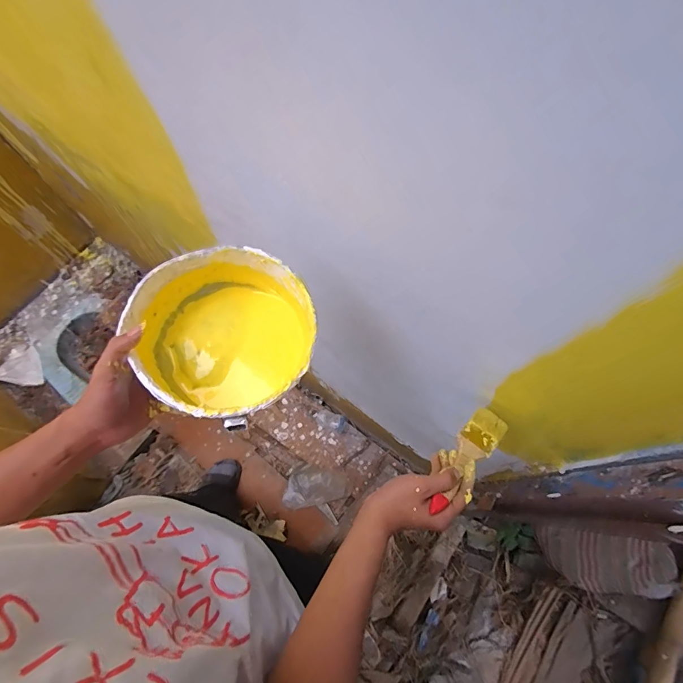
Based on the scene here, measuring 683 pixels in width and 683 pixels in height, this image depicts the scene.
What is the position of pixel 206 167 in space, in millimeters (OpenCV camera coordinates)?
(-230, -295, 675)

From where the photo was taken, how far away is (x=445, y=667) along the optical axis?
1.124 meters

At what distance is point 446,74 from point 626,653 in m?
1.518

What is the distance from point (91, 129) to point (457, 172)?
0.661 metres

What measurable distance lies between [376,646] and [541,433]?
0.903 meters

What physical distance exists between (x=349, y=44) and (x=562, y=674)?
158.0cm

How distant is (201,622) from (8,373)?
1.342 meters

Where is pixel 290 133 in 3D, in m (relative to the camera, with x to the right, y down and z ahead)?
(-0.084, -0.345, 0.661)

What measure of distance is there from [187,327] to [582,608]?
4.503 ft

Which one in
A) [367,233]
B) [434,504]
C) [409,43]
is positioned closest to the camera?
[434,504]

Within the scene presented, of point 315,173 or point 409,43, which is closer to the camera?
point 409,43

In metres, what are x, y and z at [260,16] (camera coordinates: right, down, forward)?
(-0.100, -0.401, 0.491)

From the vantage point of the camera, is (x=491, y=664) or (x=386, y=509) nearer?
(x=386, y=509)

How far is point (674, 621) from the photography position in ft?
3.513

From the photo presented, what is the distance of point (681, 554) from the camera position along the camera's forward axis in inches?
43.98

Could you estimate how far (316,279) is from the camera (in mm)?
933

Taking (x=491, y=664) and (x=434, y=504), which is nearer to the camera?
(x=434, y=504)

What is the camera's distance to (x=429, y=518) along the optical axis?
43.2 cm

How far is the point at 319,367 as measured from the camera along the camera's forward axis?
43.00 inches

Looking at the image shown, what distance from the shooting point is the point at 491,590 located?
46.79 inches

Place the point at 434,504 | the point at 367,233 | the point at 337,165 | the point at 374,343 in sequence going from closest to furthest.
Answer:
1. the point at 434,504
2. the point at 337,165
3. the point at 367,233
4. the point at 374,343

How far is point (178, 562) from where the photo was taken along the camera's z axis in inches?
15.03

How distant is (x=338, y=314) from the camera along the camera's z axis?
1.004 m
